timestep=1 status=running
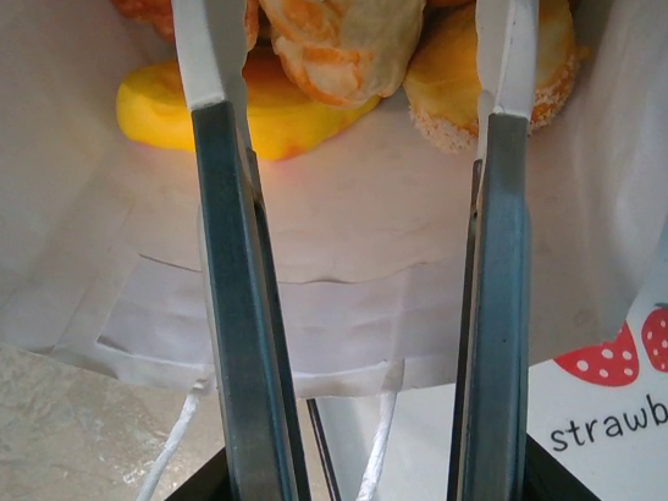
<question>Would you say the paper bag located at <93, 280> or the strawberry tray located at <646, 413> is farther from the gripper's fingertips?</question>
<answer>The strawberry tray</answer>
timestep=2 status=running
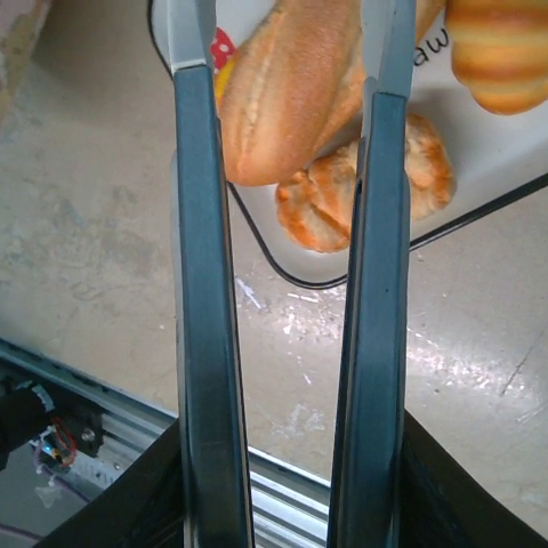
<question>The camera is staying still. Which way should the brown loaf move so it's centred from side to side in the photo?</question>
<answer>Left</answer>
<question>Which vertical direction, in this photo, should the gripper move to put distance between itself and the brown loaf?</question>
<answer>Down</answer>
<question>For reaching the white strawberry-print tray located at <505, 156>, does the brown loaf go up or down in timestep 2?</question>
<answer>Down</answer>
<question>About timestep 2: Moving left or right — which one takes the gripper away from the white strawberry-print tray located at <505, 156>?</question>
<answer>Left</answer>
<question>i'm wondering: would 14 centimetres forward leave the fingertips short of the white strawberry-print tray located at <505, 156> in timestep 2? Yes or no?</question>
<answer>Yes</answer>
